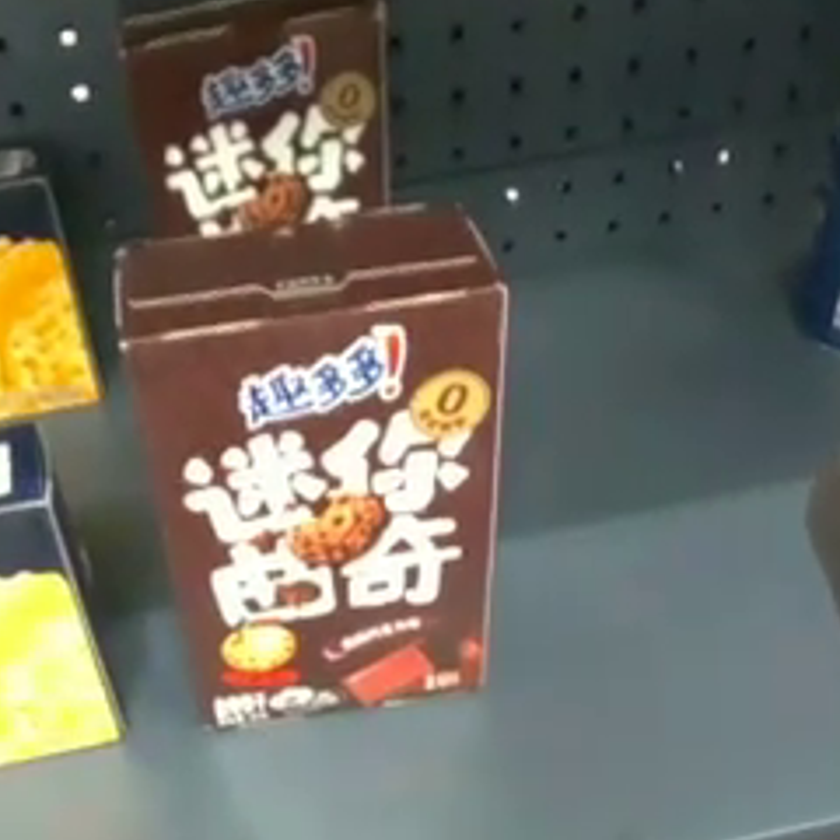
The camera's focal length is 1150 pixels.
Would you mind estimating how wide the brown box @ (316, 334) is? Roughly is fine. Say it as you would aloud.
Four inches
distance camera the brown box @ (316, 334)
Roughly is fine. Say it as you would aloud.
Eleven inches
